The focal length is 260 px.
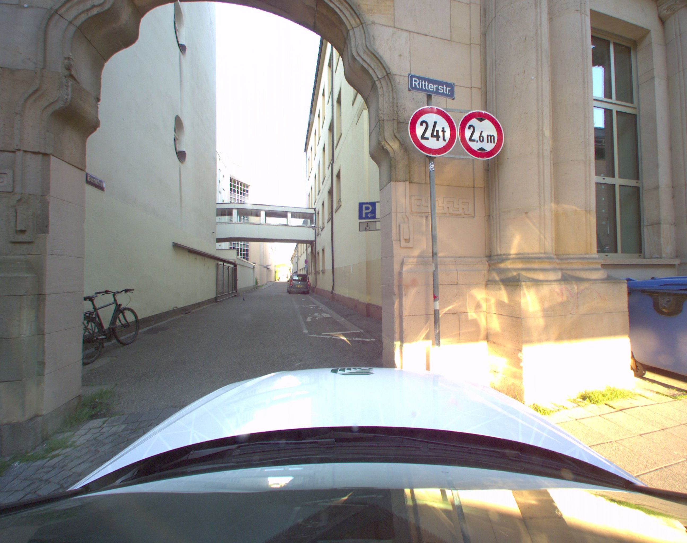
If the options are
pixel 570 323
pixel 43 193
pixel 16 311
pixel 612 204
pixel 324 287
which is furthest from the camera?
pixel 324 287

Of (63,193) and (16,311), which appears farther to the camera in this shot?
(63,193)

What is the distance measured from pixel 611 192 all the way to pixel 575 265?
8.91ft

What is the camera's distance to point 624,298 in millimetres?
3542

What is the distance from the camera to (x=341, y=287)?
1223cm

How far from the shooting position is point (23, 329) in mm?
2205

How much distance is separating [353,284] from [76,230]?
8006mm

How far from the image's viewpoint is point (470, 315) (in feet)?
10.8

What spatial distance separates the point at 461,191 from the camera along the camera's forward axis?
3.45m

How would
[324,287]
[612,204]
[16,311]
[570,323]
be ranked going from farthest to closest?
[324,287] → [612,204] → [570,323] → [16,311]

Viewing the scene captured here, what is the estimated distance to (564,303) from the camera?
3.00m

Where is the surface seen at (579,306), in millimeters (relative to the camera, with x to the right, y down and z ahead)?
(2758, 435, 3063)

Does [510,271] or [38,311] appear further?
[510,271]

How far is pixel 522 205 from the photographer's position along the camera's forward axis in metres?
3.08

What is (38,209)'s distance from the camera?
91.6 inches

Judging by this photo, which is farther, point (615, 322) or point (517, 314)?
point (615, 322)

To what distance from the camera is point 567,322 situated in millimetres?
3016

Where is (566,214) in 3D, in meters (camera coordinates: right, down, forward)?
(2.77, -0.70, 3.26)

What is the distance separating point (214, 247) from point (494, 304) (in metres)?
13.2

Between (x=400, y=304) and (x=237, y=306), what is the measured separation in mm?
10134

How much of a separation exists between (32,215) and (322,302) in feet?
39.4

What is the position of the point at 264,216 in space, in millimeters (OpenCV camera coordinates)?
(-6727, -4220, 20695)

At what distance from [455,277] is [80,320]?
4.17 meters
